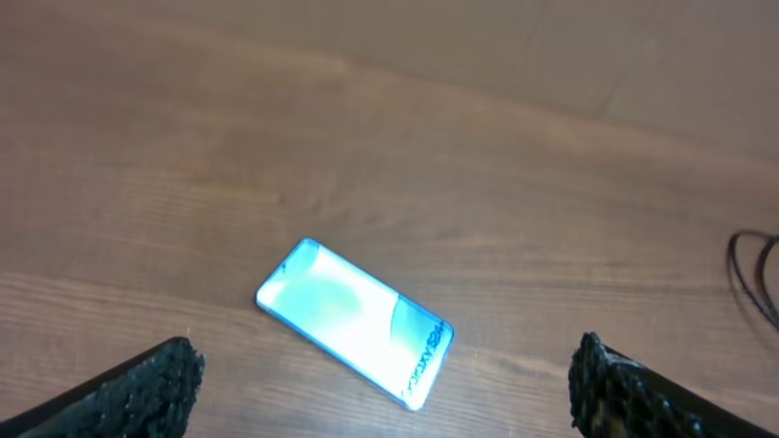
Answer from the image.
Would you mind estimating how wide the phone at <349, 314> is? Best guess: 7.2 centimetres.
